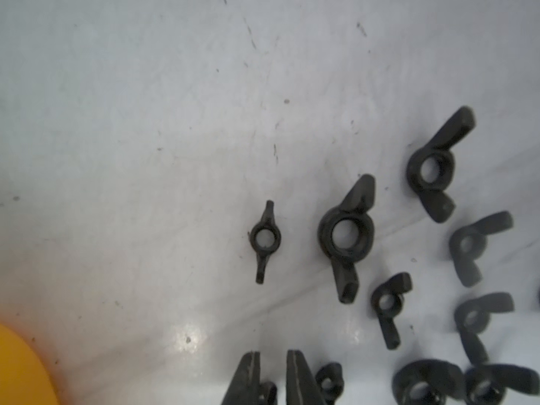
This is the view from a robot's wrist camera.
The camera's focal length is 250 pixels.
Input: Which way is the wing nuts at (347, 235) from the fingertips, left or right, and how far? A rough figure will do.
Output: Close to 3cm to the right.
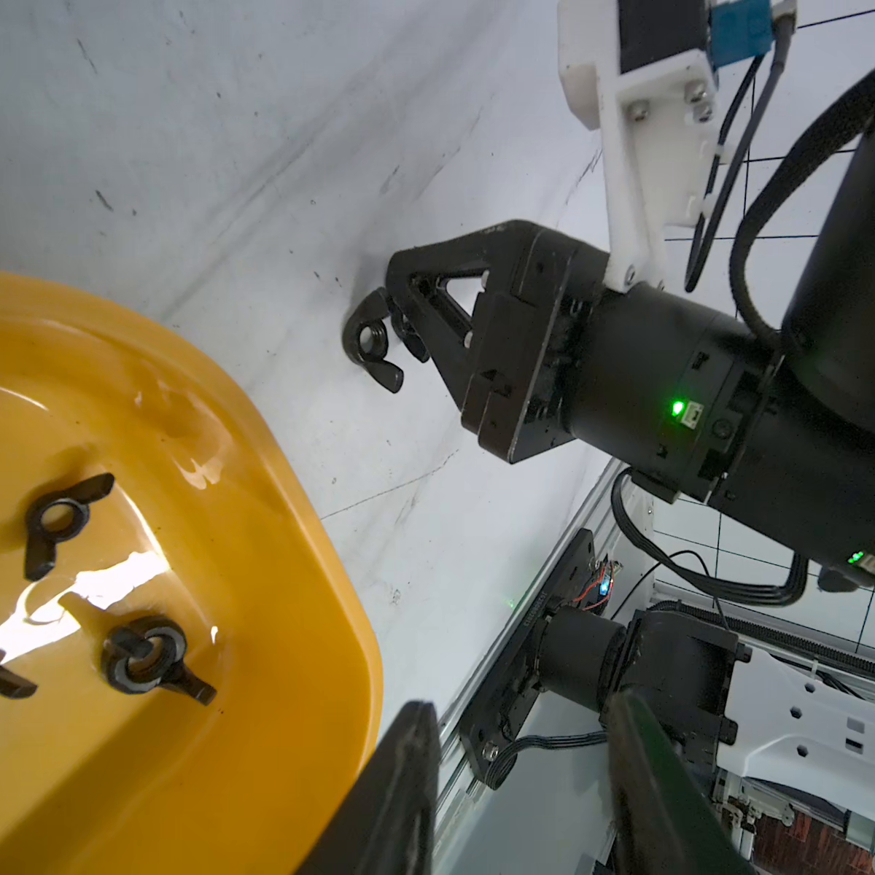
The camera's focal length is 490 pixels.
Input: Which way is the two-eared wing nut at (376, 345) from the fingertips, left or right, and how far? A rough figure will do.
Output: Close to 5cm to the left.
